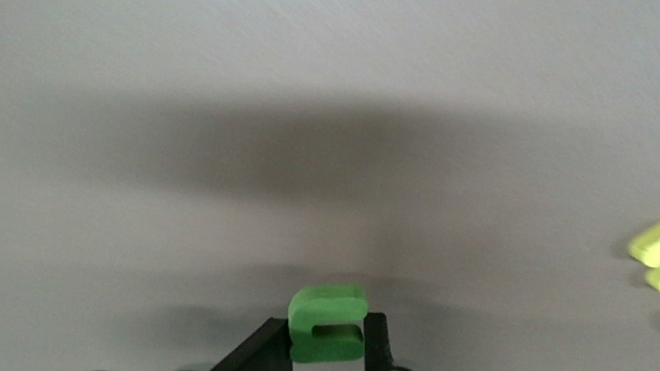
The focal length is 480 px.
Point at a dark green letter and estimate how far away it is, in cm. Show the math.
Pixel: (328, 322)
Opposite edges: (328, 285), (328, 361)
Apparent size = 361 - 285 = 76 px
Real size: about 2.4 cm
Distance = focal length * real size / apparent size = 480 * 2.4 / 76 = 15.2 cm
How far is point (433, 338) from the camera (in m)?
0.178
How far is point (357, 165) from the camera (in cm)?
16.2
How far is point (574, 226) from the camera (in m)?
0.171
